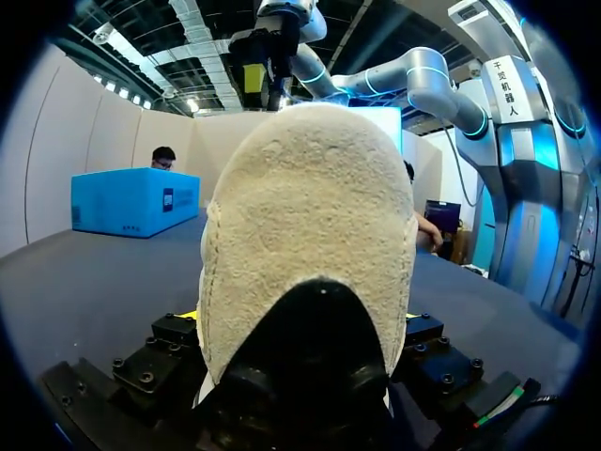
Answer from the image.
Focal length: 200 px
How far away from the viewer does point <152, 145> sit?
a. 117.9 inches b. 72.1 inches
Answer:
b
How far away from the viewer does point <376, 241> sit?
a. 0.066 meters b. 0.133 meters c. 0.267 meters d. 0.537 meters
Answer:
a
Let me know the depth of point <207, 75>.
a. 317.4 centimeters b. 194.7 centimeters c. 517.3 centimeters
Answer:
a
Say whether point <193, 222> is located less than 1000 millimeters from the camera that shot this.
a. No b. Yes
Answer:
b
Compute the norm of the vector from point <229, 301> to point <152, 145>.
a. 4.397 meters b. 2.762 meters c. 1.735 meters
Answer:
b
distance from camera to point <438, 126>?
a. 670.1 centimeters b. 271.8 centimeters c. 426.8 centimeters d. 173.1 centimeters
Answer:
b
